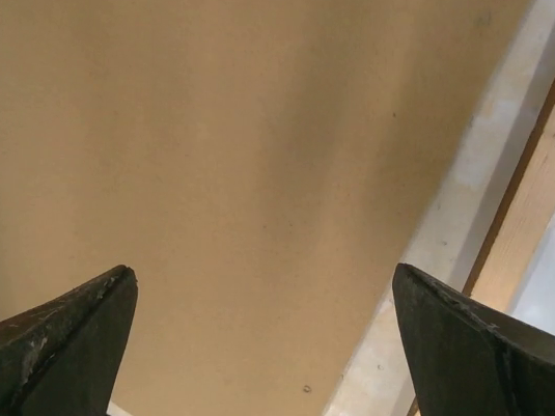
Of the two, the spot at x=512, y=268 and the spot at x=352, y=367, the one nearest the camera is the spot at x=512, y=268.
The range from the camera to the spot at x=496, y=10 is 17 centimetres.
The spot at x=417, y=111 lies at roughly 19 centimetres from the camera.
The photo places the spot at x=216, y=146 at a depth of 23 centimetres.
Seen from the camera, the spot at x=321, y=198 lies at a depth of 21 centimetres.
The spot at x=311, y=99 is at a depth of 20 centimetres.
